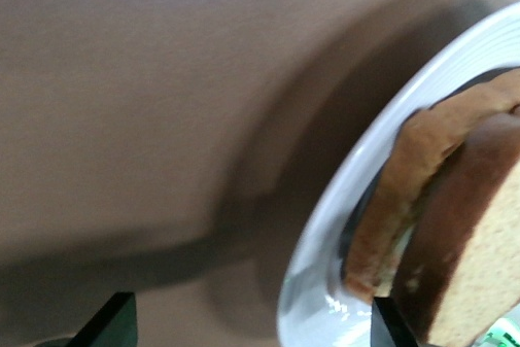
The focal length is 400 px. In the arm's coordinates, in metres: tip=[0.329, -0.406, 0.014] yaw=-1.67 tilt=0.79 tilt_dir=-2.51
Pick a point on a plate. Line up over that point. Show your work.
Plate: pixel (322, 321)
Where the gripper would land: (223, 275)
Gap right in the picture ~ 0.037 m
Gap up in the picture ~ -0.034 m
Picture right, in the arm's axes = (cos(yaw), sin(yaw)) = (cos(-1.67), sin(-1.67)) = (-0.099, -0.995)
Picture up, in the arm's axes = (-sin(yaw), cos(yaw)) = (0.995, -0.099)
Move = gap right * picture right + gap up * picture up = 0.037 * (-0.099, -0.995) + (-0.034) * (0.995, -0.099) = (-0.037, -0.033) m
New position = tip + move = (0.329, -0.406) + (-0.037, -0.033) = (0.292, -0.439) m
Distance to move = sqrt((-0.037)**2 + (-0.033)**2) = 0.050 m
Lined up before moving (within 0.02 m)? 0.050 >= 0.02, so no
